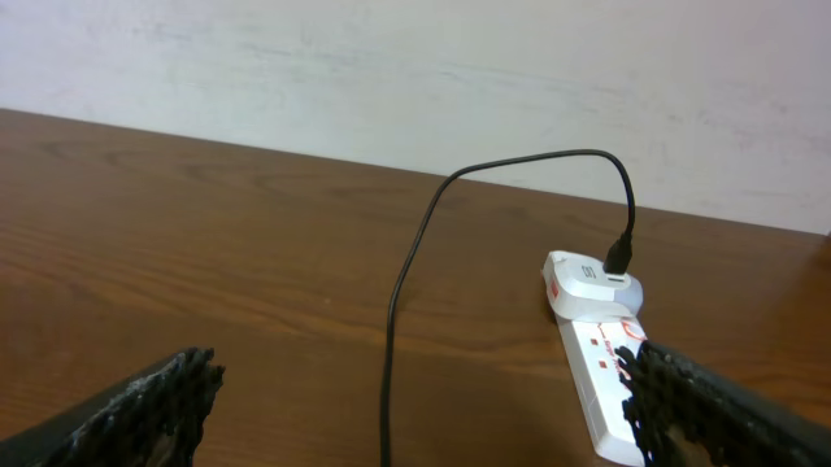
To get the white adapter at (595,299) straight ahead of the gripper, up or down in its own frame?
down
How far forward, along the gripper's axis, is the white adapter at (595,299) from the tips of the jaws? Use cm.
20.0
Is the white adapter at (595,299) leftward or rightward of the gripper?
right
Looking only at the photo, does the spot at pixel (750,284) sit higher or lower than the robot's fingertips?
higher
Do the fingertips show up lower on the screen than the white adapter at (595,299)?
yes
